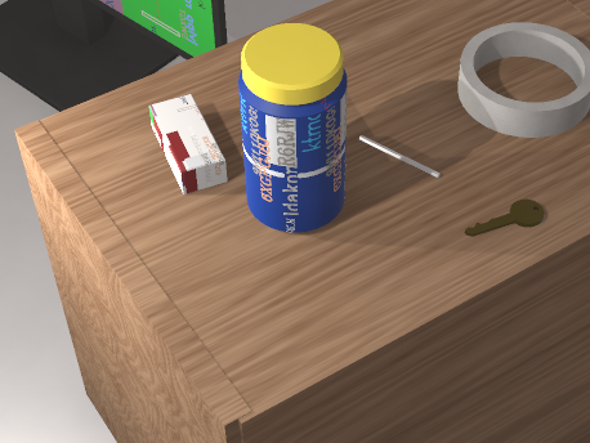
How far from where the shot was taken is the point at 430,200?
2.481 feet

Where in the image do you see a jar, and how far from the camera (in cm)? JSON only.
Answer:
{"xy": [294, 126], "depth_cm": 66.5}

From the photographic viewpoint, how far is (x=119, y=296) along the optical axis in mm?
742

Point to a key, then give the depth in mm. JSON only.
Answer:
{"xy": [515, 215], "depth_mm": 741}

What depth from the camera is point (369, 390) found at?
2.312 ft

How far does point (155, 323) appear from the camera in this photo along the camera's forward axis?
2.272 feet

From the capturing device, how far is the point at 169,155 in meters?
0.770

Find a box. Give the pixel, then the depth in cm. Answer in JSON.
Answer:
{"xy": [188, 143], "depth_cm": 76.4}

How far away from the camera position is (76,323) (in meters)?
0.927

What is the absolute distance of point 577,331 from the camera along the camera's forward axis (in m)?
0.823
